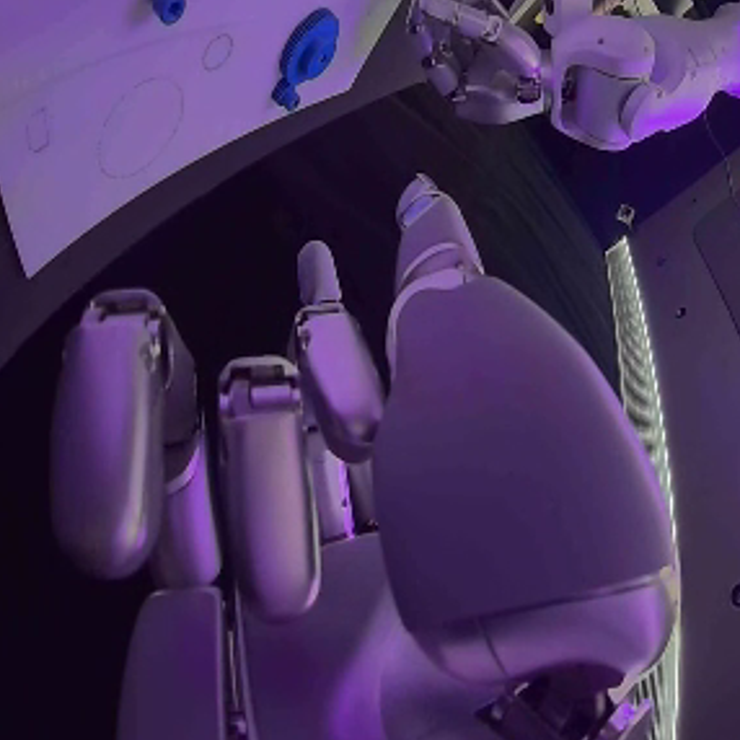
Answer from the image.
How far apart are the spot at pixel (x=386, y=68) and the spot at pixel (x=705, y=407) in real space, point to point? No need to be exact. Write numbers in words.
one hundred seventy-one centimetres
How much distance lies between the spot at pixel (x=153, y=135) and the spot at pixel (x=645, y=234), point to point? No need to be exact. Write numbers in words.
two hundred ninety-eight centimetres
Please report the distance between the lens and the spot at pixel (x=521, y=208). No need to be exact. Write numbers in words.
one hundred sixty-four centimetres
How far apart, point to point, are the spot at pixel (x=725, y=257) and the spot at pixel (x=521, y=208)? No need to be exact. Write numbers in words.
one hundred thirty-one centimetres
